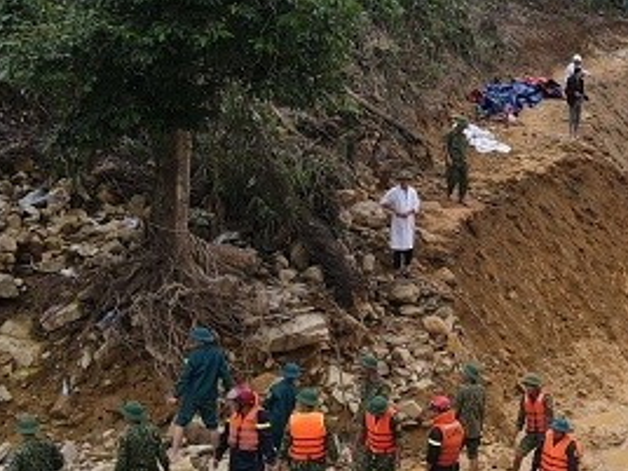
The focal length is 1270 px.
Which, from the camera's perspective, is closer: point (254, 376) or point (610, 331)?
point (254, 376)

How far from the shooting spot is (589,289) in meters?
15.9

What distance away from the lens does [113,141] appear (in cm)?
1161

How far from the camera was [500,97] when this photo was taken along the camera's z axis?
18.7 metres

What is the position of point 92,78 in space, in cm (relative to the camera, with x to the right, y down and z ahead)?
(-175, -127, 1087)

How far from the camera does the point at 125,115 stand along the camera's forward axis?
11.1m

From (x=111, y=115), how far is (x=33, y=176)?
232 centimetres

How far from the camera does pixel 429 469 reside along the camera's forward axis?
10.5 m

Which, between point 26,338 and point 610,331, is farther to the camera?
point 610,331

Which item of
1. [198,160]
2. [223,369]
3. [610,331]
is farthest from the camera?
[610,331]

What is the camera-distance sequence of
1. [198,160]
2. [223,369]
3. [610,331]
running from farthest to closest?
[610,331], [198,160], [223,369]

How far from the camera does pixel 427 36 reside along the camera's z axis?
18.6m

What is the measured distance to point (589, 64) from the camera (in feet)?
75.4

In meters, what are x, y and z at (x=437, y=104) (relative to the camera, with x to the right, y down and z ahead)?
(1.72, -1.83, 17.79)

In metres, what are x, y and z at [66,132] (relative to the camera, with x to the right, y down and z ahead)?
(-2.08, -0.89, 11.55)

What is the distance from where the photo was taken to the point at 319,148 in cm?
1440

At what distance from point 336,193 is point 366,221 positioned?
485 millimetres

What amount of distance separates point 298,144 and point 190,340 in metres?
3.36

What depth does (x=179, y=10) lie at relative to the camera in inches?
415

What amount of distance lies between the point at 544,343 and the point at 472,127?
4.19 meters

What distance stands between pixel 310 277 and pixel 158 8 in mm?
3444

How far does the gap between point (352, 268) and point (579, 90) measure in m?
6.68

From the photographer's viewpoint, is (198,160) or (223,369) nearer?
(223,369)
